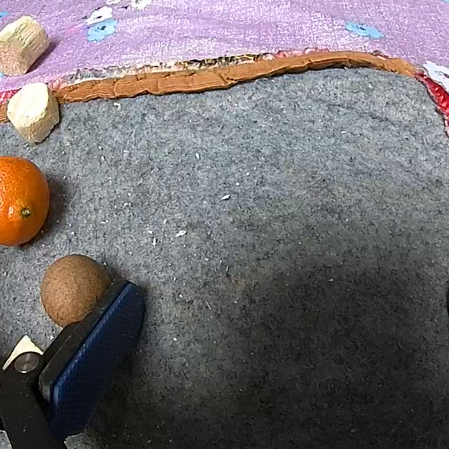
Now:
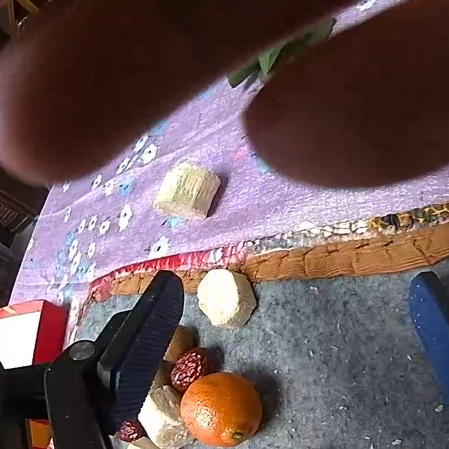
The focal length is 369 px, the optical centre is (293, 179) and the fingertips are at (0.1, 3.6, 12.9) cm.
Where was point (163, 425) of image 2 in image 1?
out of view
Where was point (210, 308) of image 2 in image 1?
[16, 114]
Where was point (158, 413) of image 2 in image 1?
out of view
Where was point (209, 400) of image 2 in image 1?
[0, 175]
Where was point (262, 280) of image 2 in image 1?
[70, 101]
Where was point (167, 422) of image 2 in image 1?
out of view
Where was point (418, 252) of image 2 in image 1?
[218, 77]
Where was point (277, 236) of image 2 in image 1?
[93, 69]
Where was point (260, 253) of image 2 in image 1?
[73, 82]
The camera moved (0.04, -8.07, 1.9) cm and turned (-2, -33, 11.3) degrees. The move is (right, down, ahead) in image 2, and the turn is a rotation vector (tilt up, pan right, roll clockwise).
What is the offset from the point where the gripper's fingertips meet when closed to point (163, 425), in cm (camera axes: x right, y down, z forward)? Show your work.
Match in image 1: out of view, so can't triangulate
Depth by eye ≈ 13.7 cm
Right of the camera ≈ -6.1 cm
Down from the camera ≈ 11.6 cm
From the fingertips = (right, down, depth) - fingertips = (-6.1, 11.6, 13.7) - (0.1, 3.6, 12.9) = (-6.2, 8.0, 0.8) cm
Between the fingers? no
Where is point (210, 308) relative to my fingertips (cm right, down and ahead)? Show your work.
Match in image 1: (16, 114)
Lens distortion: noticeable, but triangulation still works here
With the camera's turn undone = (16, 114) rotated by (2, 33, -11.3) degrees = (260, 141)
Disparity in y = 141 - 308 = -167 px
Pixels from centre = 141 - 179 = -38 px
Depth = (focal length · move down - pixels from centre · move ahead) / disparity = (369 · (-8.07) - (-38) · 1.9) / (-167) = (-2977.83 - (-72.2)) / (-167) = -2905.63 / (-167) = 17.4 cm
Right of the camera ≈ -4.2 cm
Down from the camera ≈ 6.5 cm
From the fingertips = (right, down, depth) - fingertips = (-4.2, 6.5, 17.4) - (0.1, 3.6, 12.9) = (-4.3, 2.9, 4.5) cm
Between the fingers? no
